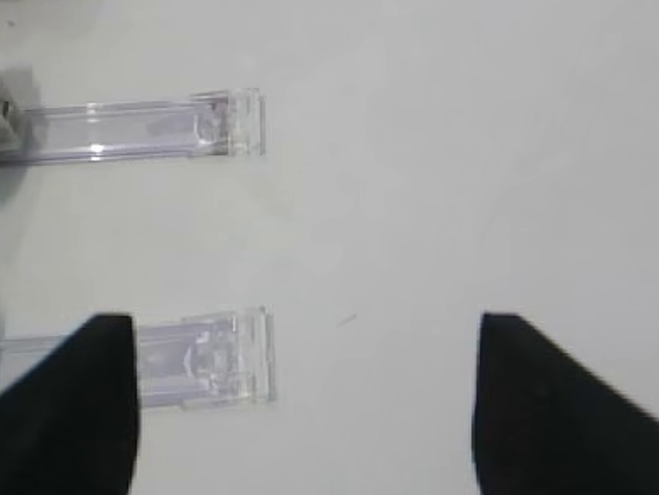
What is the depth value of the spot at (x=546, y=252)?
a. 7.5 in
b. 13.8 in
b. 13.8 in
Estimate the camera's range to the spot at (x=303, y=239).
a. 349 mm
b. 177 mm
a. 349 mm
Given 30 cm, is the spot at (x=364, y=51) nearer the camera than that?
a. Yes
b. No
b. No
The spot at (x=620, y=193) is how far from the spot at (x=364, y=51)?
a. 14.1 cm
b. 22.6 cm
a. 14.1 cm
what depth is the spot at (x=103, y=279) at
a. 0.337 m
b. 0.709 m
a. 0.337 m
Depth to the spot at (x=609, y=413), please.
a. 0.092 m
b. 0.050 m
a. 0.092 m
